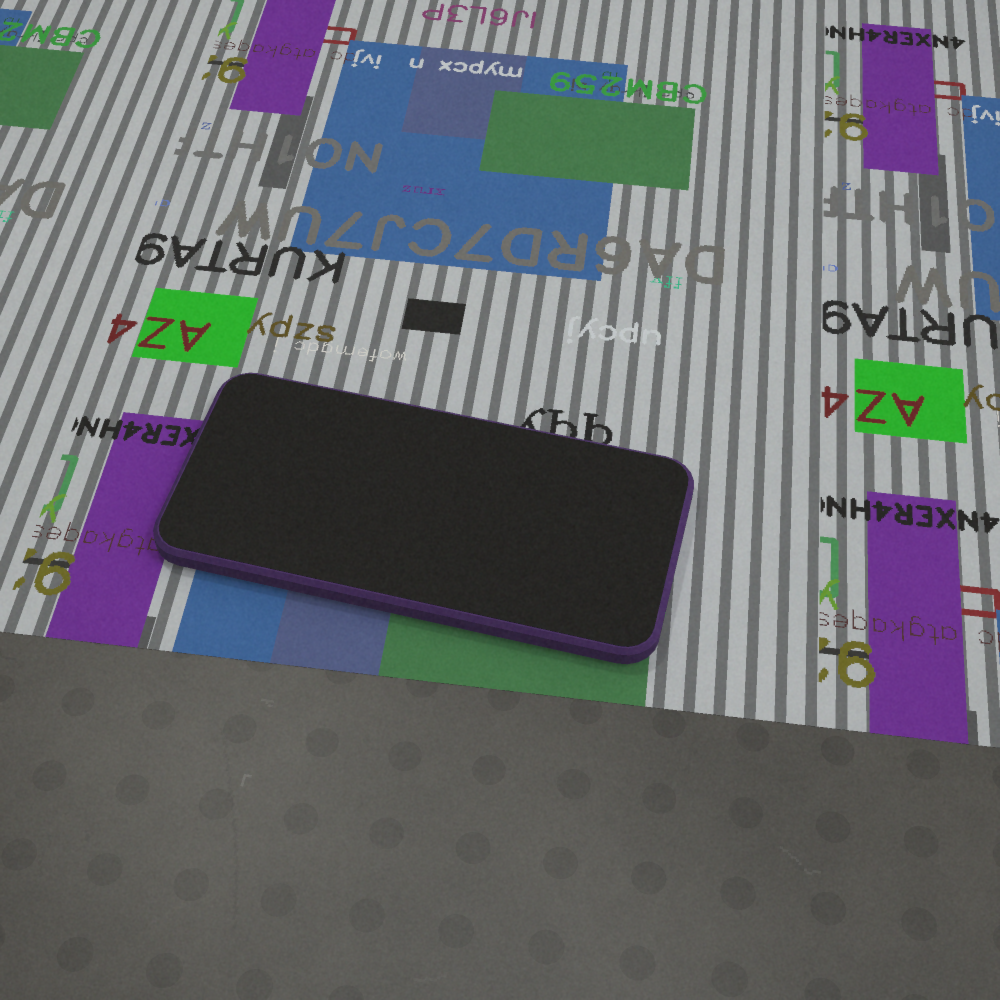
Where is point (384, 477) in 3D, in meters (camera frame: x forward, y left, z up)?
(0.518, 0.037, 0.007)

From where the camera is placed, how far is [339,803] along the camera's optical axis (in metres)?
0.46

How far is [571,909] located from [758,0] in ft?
1.35

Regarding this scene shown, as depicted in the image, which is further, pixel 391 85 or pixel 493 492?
pixel 391 85

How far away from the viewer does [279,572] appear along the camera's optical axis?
49.6cm

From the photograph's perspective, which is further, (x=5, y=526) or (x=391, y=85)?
(x=391, y=85)

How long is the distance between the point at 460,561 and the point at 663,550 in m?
0.06

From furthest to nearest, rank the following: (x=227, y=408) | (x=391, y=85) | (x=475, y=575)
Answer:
(x=391, y=85) → (x=227, y=408) → (x=475, y=575)

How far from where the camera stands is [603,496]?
51.5 centimetres

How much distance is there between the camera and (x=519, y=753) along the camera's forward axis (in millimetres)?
469

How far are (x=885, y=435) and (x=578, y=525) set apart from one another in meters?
0.11

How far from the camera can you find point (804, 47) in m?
0.67

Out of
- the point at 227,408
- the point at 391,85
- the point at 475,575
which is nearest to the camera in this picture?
the point at 475,575

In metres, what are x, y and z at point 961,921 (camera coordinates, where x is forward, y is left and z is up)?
(0.440, -0.124, -0.113)

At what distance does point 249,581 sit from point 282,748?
0.195 ft

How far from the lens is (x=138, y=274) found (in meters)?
0.58

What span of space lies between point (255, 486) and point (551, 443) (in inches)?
3.75

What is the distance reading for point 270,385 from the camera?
0.54m

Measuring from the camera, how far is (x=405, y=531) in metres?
0.51

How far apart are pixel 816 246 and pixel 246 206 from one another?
0.21m

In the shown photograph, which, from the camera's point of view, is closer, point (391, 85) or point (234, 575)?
point (234, 575)

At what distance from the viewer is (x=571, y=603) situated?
0.49 metres

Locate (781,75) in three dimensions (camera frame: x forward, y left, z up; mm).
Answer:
(654, -112, 170)
